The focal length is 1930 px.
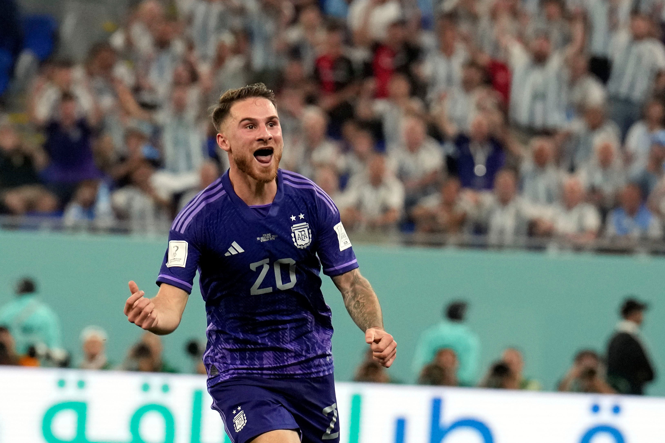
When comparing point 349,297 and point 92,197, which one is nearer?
point 349,297

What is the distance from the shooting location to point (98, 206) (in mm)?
20125

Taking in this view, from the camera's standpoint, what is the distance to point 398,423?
13.2 metres

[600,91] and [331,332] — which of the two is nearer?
[331,332]

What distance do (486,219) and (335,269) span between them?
10.1 m

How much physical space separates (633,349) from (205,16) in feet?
25.9

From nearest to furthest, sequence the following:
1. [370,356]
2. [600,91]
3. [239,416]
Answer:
[239,416] → [370,356] → [600,91]

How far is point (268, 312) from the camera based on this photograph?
8.80m

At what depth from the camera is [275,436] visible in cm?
836

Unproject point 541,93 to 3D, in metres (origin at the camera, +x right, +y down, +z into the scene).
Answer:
(2.34, -1.42, 21.52)

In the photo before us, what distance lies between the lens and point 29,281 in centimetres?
1939

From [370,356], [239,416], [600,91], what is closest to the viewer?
[239,416]

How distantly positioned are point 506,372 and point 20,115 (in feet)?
25.5

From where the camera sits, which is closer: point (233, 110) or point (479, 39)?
point (233, 110)

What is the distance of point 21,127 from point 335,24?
3988 mm

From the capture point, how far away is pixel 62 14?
25.4 meters

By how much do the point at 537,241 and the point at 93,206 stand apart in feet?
15.5

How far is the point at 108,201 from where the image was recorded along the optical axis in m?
20.1

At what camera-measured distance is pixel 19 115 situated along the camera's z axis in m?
23.0

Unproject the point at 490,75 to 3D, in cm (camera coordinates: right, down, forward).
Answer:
(177, -164, 2164)

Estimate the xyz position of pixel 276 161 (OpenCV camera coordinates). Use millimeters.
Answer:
(-253, -274, 8719)

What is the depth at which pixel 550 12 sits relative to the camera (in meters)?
22.1

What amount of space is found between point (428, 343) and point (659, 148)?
323 cm
